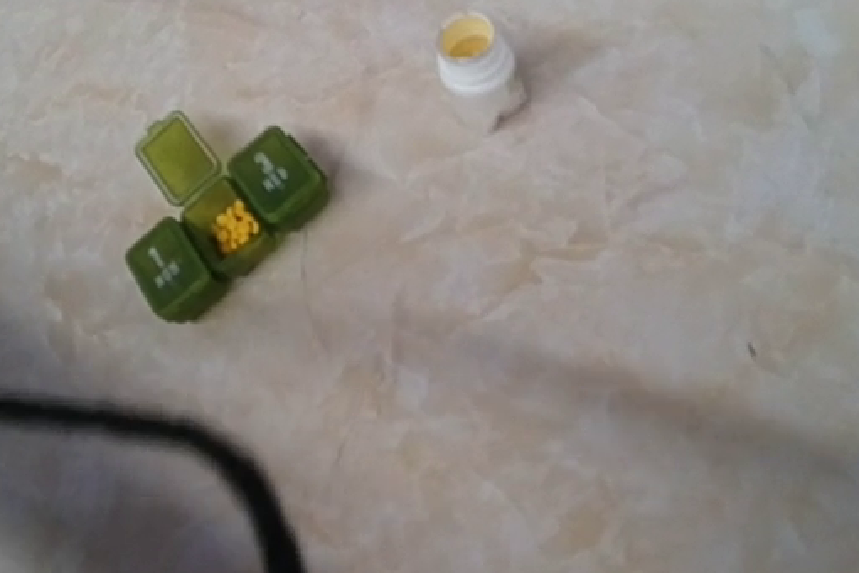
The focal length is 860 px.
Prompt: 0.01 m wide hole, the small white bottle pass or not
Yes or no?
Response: No

